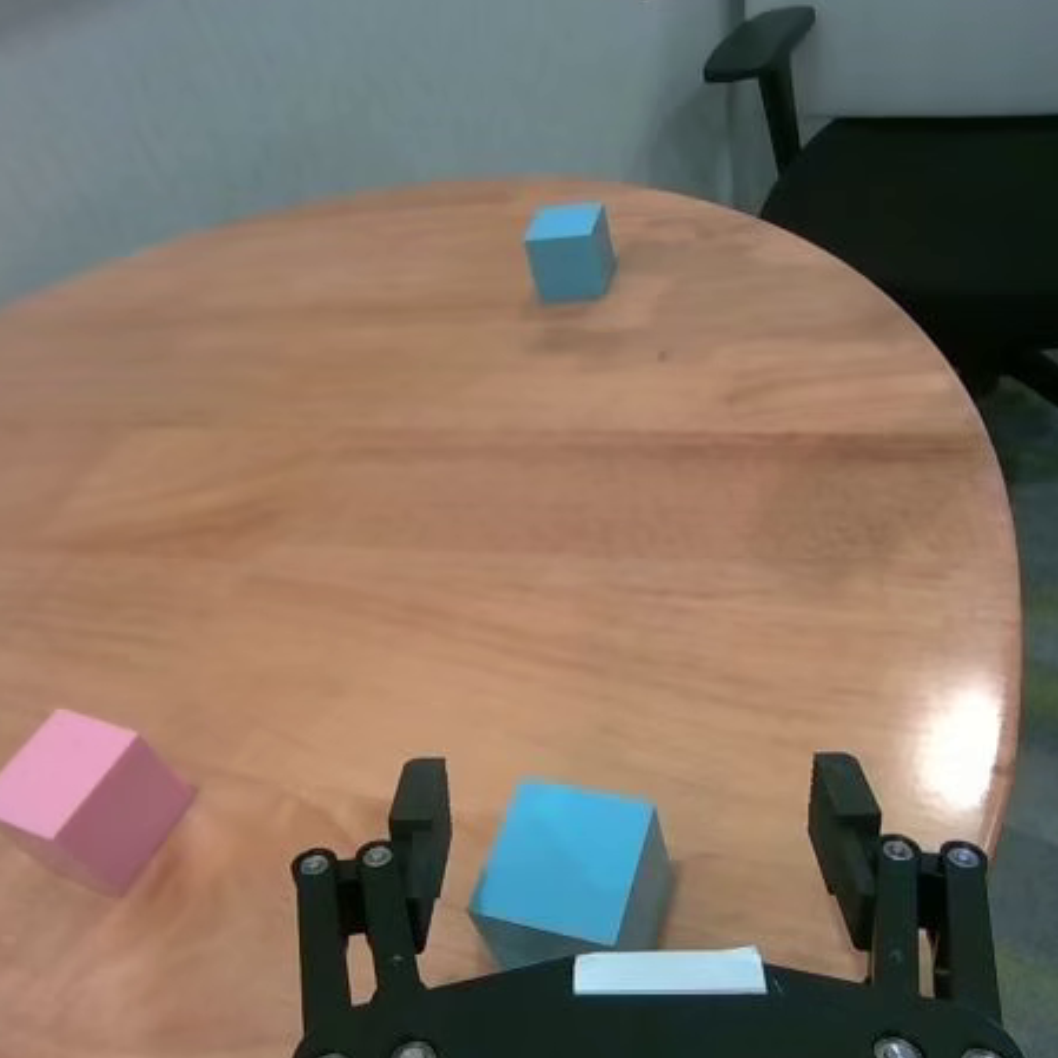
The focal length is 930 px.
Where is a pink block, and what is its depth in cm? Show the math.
Location: (88, 797)
Edges: (24, 747), (156, 847)
Apparent span = √((156 − 24)² + (847 − 747)²) = 166 px
Real span ≈ 4.1 cm
Depth = focal length × real span ÷ apparent span = 930 × 4.1 ÷ 166 = 23.0 cm
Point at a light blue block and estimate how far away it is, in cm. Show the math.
Location: (569, 243)
Edges: (565, 205), (575, 301)
Apparent span = √((575 − 565)² + (301 − 205)²) = 97 px
Real span ≈ 4.0 cm
Depth = focal length × real span ÷ apparent span = 930 × 4.0 ÷ 97 = 38.4 cm
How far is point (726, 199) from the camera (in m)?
1.400
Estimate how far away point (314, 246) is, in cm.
50.7
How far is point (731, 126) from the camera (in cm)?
135.2
